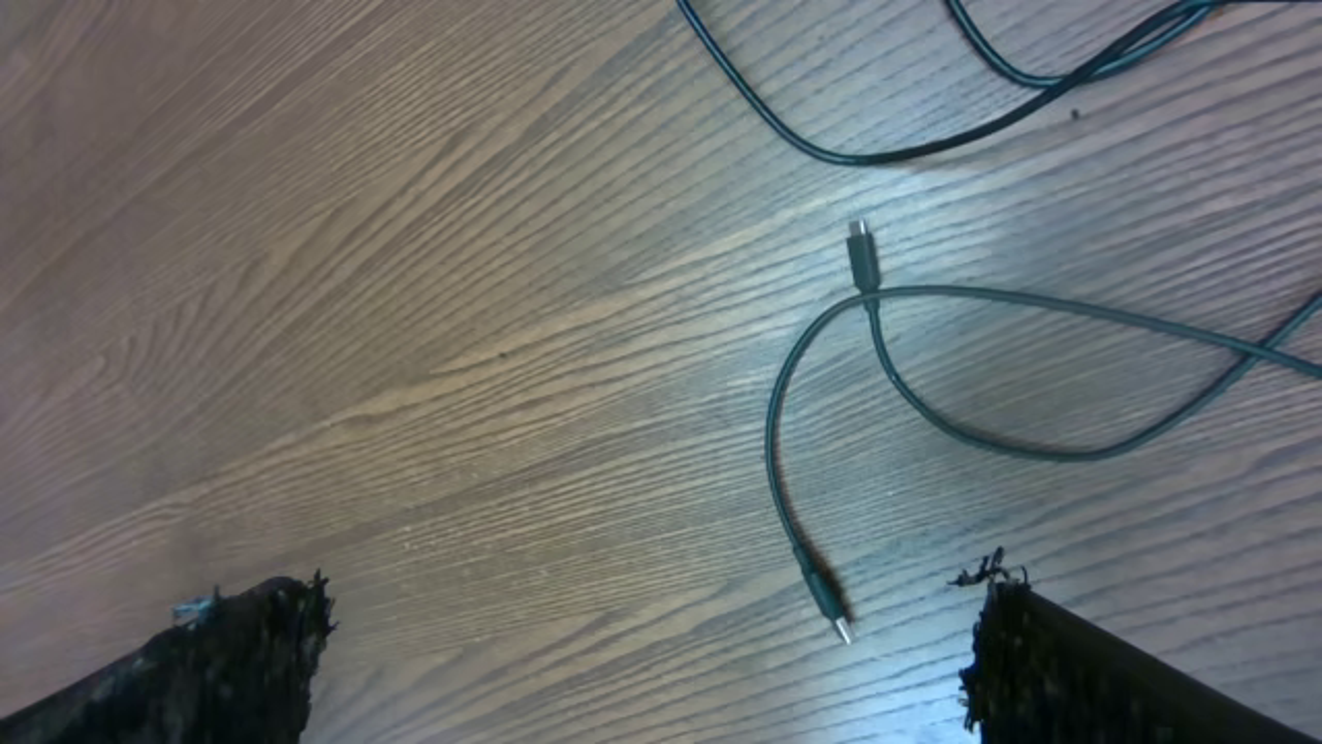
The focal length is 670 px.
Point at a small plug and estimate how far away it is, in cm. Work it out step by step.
Pixel: (864, 265)
Edge pixels: (856, 220), (870, 293)
Apparent span = √((870 − 856)² + (293 − 220)²) = 74 px
Physical span ≈ 3.3 cm
Distance = focal length × physical span ÷ apparent span = 670 × 3.3 ÷ 74 = 29.9 cm
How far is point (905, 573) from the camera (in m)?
0.313
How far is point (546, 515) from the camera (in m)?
0.381
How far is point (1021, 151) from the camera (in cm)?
28.1
